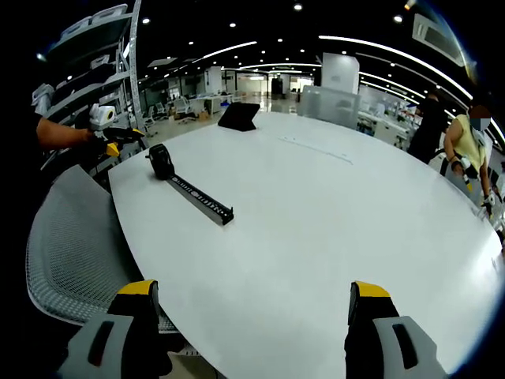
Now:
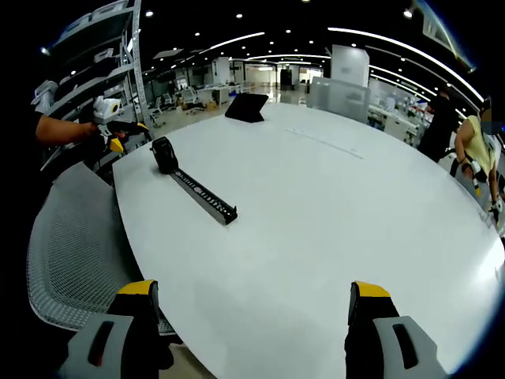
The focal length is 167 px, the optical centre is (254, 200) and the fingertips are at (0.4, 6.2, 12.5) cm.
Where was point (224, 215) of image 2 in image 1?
[221, 216]
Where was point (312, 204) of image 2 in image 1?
[305, 205]
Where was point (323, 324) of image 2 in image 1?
[320, 325]
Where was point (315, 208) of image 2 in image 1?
[308, 209]
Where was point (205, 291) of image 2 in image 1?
[204, 292]
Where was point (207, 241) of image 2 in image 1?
[204, 242]
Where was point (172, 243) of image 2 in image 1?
[171, 244]
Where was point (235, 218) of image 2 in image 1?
[231, 219]
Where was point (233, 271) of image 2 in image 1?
[232, 269]
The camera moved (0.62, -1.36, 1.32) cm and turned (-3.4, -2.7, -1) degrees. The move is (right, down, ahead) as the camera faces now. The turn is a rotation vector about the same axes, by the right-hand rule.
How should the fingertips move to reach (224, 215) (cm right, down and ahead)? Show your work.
Match in image 1: (221, 216)
Lens distortion: too large to triangulate
Depth ≈ 25.6 cm
Right of the camera = (x - centre x) * depth / focal length = (224 - 254) * 25.6 / 167 = -4.6 cm
Down from the camera = (y - centre y) * depth / focal length = (215 - 200) * 25.6 / 167 = 2.3 cm
From the fingertips = (right, down, depth) - fingertips = (-4.6, 2.3, 25.6) - (0.4, 6.2, 12.5) = (-5.0, -3.9, 13.1) cm
Is that point where the fingertips would close? no
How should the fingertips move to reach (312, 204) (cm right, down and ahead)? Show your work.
Match in image 1: (305, 205)
Lens distortion: small
With the camera's turn undone = (305, 205) rotated by (3.4, 2.7, 1) degrees = (314, 196)
Shift in y = 196 - 204 = -8 px, too small to triangulate
Depth ≈ 29.0 cm
Right of the camera ≈ 10.5 cm
Down from the camera ≈ 0.7 cm
From the fingertips = (right, down, depth) - fingertips = (10.5, 0.7, 29.0) - (0.4, 6.2, 12.5) = (10.1, -5.5, 16.5) cm
Is that point where the fingertips would close? no
